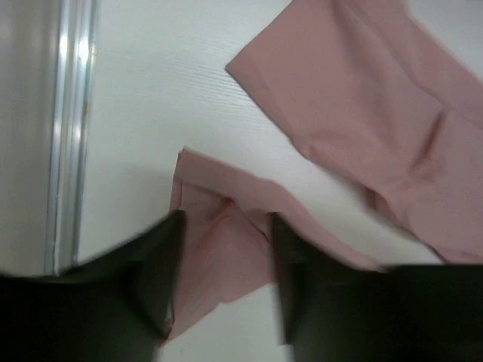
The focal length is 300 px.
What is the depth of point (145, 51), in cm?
36.5
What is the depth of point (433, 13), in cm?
37.2
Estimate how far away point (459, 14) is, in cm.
37.3
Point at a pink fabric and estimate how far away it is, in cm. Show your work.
Position in the image: (371, 101)
Endpoints: (342, 174), (457, 63)
Size in the image = sqrt((457 - 342)^2 + (174 - 63)^2) = 160 px
Actual size: about 20.6 cm
Depth = focal length * actual size / size in the image = 300 * 20.6 / 160 = 38.6 cm
